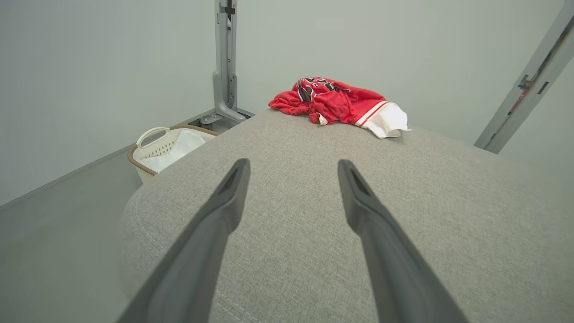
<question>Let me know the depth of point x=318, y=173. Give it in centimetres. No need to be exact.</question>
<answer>29</answer>
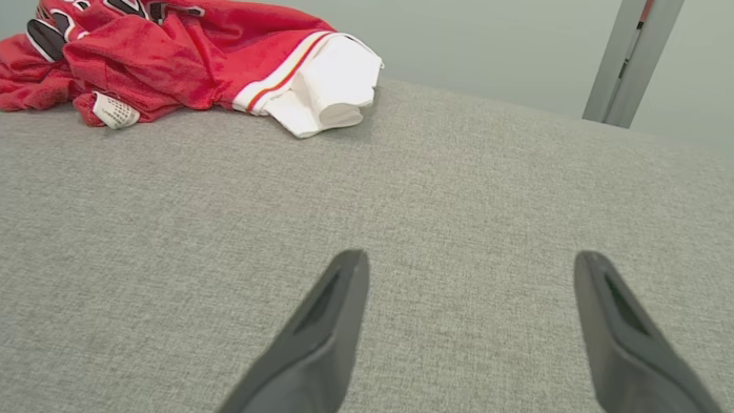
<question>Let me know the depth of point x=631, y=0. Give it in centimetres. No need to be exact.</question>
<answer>63</answer>
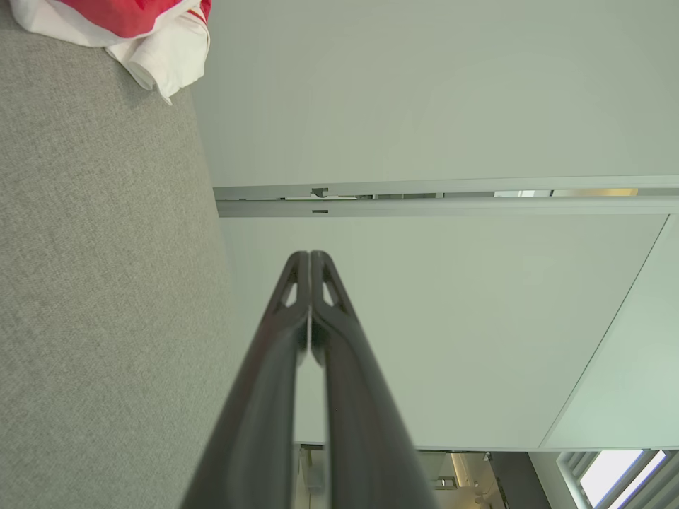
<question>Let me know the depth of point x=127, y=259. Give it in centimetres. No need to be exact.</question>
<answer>22</answer>
